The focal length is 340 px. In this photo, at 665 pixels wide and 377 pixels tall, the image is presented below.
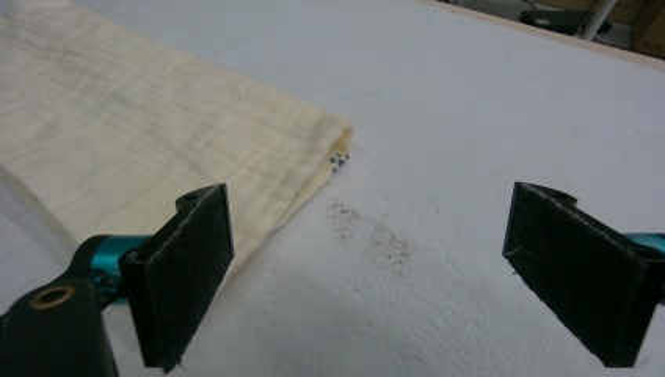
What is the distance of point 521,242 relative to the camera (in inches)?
3.57

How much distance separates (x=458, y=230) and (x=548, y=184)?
0.07 meters

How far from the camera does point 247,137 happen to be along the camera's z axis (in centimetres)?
21.0

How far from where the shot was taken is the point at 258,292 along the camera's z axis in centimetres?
14.7

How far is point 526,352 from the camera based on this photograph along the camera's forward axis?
0.447ft

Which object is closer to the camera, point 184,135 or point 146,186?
point 146,186

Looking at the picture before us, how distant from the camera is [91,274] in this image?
0.07 meters

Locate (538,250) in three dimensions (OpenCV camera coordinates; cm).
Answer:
(5.1, 1.5, 8.4)

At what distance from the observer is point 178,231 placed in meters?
0.07

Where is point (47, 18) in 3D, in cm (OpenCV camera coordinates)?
(-24.4, -14.7, 29.2)

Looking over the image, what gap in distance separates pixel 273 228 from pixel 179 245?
3.75 inches

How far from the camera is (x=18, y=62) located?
254mm

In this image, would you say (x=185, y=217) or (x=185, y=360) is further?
(x=185, y=360)

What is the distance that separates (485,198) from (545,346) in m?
0.08

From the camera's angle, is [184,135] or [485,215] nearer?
[485,215]

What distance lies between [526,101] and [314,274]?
20.9 centimetres

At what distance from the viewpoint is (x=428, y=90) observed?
255mm

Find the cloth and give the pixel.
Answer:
(143,118)
